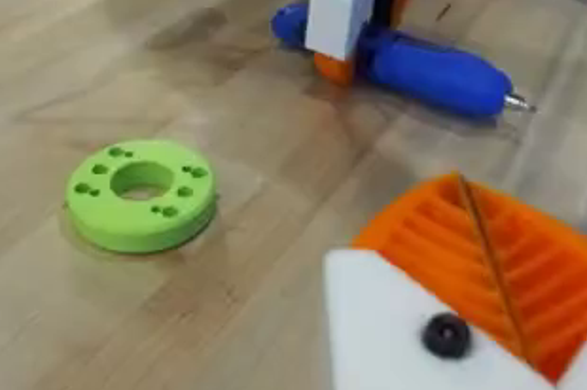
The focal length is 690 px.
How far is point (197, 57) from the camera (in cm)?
58.2
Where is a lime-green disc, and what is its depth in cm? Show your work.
Position in the image: (141, 186)
Endpoints: (67, 196), (214, 196)
Apparent size = 214 - 67 = 147 px
Actual size ~ 8.6 cm
Distance from the camera = focal length * actual size / apparent size = 690 * 8.6 / 147 = 40.4 cm
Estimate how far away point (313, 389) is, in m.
0.33
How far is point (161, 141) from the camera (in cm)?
44.8
